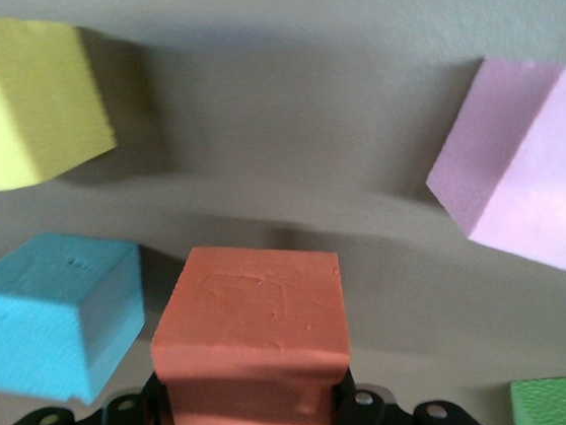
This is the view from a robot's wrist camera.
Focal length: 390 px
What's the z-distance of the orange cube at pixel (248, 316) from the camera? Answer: roughly 12.9 centimeters
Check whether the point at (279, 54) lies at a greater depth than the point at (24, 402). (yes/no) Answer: no
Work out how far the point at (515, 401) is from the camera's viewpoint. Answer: roughly 22.4 centimeters
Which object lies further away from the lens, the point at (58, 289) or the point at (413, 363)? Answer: the point at (413, 363)
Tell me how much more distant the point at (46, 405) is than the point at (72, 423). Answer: roughly 17.8 centimeters
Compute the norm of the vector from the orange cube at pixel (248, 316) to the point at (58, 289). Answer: roughly 10.4 centimeters
